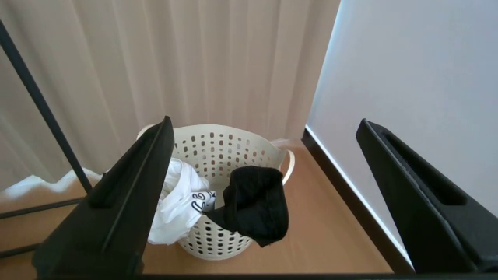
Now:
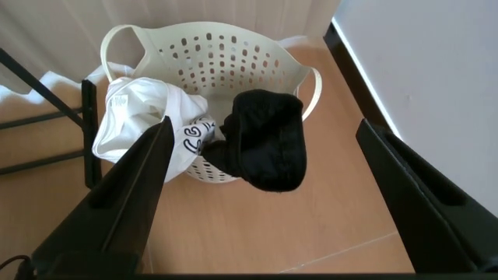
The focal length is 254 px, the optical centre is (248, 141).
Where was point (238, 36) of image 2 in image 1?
[234, 134]
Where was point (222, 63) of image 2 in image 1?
[221, 155]
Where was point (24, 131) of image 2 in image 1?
[43, 215]
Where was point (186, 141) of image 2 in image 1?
[193, 202]
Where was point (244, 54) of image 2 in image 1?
[238, 148]
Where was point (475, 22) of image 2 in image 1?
[396, 119]
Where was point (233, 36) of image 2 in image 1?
[230, 134]
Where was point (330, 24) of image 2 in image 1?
[304, 129]
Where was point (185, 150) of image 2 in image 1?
[192, 209]
